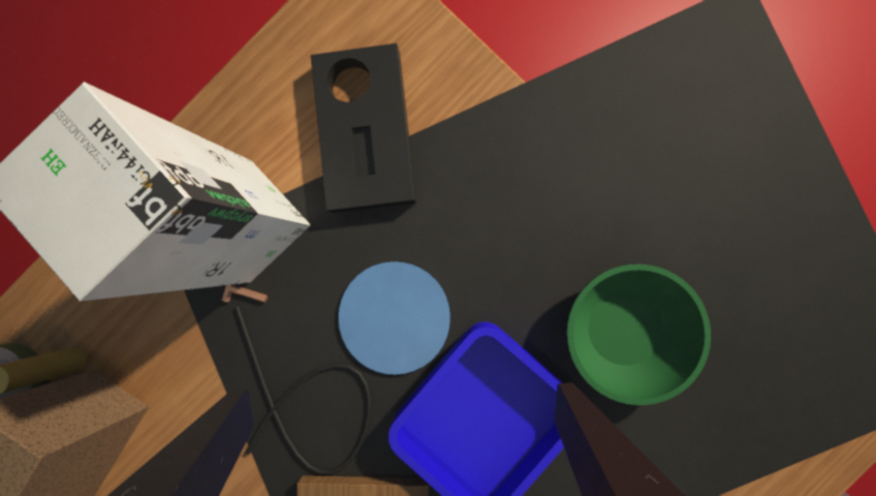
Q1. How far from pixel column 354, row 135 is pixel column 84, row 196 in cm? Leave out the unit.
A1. 18.5

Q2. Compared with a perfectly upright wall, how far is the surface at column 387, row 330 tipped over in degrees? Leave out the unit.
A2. 90

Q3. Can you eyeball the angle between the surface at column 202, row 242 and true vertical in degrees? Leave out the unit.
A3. 0

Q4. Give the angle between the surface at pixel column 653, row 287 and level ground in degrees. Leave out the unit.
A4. 44

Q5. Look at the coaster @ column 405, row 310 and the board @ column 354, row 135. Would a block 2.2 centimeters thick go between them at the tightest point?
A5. Yes.

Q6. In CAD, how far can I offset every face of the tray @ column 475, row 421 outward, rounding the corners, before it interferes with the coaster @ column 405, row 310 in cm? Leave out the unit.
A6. 0.6

